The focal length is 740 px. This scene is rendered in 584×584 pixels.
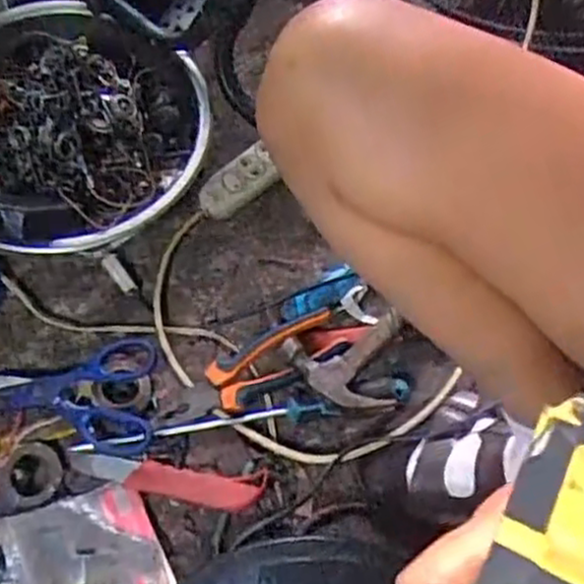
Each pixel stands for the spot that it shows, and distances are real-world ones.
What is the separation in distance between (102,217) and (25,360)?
15.9 centimetres

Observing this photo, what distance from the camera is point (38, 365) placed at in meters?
0.73

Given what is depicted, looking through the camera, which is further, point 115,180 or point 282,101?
point 115,180

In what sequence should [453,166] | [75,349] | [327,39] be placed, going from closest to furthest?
[327,39] → [453,166] → [75,349]

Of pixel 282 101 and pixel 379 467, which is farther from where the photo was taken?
pixel 379 467

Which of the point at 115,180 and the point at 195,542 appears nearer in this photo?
the point at 195,542

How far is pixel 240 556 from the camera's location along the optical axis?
560 mm

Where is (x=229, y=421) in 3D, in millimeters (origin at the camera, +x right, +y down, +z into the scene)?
(-56, 115, 681)

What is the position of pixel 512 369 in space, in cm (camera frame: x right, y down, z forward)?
(14.3, 5.0, 48.5)

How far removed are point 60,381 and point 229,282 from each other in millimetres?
193

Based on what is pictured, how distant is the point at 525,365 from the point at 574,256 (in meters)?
0.08

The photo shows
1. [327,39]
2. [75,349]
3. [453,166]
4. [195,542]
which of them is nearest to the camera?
[327,39]

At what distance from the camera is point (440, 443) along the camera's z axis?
2.119ft

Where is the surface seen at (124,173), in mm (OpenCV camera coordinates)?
(-171, -121, 752)

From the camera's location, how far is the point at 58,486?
659mm

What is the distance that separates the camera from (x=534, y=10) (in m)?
0.79

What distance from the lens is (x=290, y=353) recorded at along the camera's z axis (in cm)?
67.7

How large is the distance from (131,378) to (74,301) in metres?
0.13

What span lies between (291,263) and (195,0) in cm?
37.2

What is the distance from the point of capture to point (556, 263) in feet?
1.55

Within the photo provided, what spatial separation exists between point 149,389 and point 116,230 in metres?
0.15

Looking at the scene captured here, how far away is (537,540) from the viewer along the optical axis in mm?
194

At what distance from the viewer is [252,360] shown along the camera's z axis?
0.70 meters
